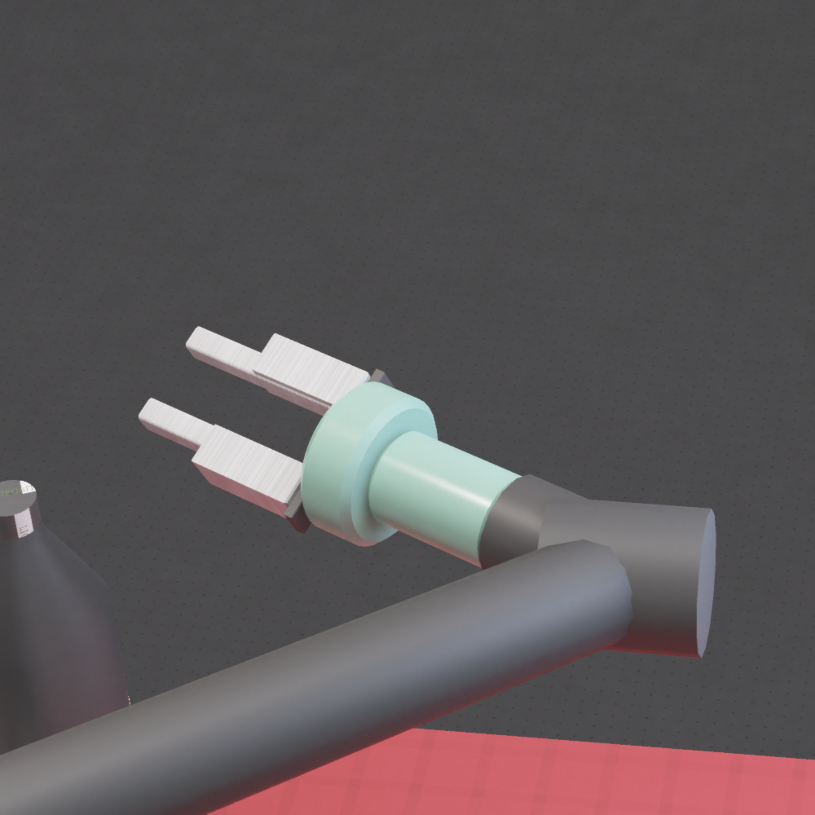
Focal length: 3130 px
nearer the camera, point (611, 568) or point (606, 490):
point (611, 568)
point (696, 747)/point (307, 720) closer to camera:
point (307, 720)
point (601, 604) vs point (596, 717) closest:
point (601, 604)
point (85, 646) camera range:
1.68 m
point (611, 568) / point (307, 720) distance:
0.20 m
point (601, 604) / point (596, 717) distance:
1.68 m
